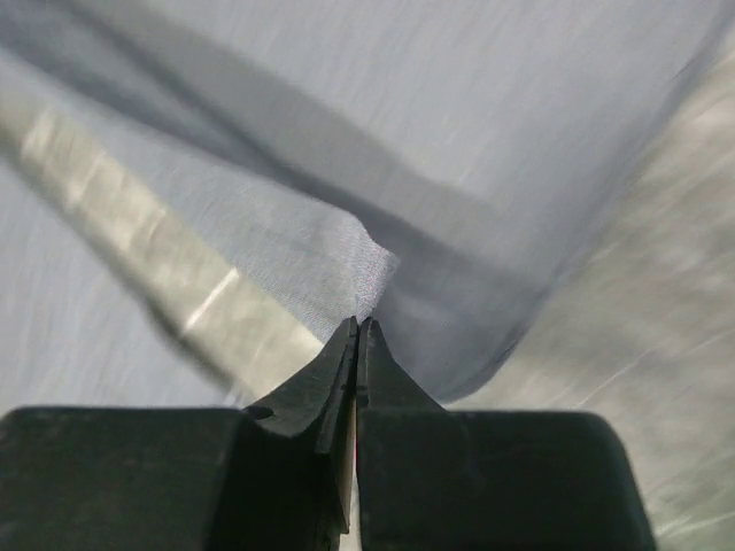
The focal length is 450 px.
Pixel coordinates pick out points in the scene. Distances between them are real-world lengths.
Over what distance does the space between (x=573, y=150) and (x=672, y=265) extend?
6.0 cm

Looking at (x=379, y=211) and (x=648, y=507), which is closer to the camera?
(x=379, y=211)

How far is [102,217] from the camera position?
0.210m

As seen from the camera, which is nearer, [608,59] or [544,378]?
[608,59]

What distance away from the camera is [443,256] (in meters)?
0.187

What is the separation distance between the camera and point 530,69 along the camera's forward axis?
156 millimetres

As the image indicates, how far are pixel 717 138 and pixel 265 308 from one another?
18.9cm

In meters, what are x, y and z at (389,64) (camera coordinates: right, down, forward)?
(0.005, -0.076, 0.164)

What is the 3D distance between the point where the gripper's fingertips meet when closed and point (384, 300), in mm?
49

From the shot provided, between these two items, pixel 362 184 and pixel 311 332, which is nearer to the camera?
pixel 362 184

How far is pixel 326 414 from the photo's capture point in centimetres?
7.5

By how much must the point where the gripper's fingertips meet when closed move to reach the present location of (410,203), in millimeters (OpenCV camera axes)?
(19, -46, 32)

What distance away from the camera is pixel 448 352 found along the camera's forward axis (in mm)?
200

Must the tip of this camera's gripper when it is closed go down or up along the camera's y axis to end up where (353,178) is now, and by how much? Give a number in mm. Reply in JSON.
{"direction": "up", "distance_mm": 57}

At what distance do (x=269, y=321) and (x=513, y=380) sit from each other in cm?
11.6

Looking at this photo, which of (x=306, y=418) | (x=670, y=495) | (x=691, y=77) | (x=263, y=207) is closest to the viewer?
(x=306, y=418)

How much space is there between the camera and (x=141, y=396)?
246 millimetres

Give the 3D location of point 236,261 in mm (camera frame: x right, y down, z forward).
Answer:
(-63, -6, 203)

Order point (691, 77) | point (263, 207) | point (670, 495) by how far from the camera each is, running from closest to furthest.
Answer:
point (691, 77) → point (263, 207) → point (670, 495)

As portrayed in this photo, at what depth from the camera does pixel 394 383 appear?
0.090m

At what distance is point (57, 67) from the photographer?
0.187 m

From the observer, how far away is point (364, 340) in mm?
119

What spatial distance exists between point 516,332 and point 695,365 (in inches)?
2.89

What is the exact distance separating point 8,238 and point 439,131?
218mm

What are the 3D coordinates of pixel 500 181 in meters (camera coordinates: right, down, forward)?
(0.047, -0.035, 0.172)

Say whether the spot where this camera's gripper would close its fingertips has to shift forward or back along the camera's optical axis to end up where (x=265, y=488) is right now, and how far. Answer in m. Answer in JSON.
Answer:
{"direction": "back", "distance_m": 0.108}

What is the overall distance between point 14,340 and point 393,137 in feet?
0.784
